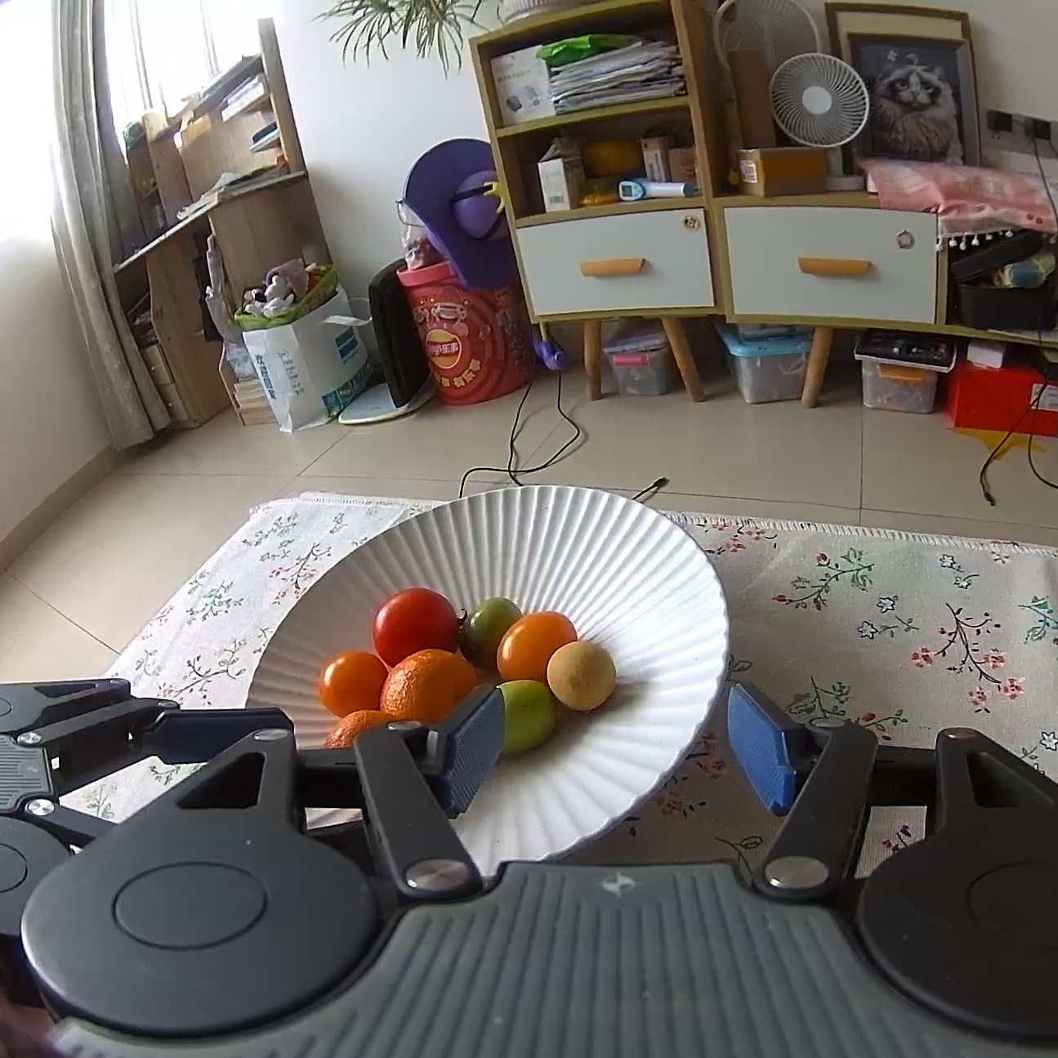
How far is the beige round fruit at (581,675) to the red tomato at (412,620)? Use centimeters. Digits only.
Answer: 7.9
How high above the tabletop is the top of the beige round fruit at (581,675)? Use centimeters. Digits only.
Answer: 4.2
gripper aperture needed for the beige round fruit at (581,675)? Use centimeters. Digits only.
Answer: 2.5
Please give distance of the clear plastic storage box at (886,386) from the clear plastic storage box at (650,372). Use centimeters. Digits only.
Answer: 45.3
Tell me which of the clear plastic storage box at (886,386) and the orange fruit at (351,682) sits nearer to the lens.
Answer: orange fruit
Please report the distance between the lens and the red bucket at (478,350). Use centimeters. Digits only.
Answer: 125.2
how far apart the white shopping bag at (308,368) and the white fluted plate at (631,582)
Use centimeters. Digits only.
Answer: 140.9
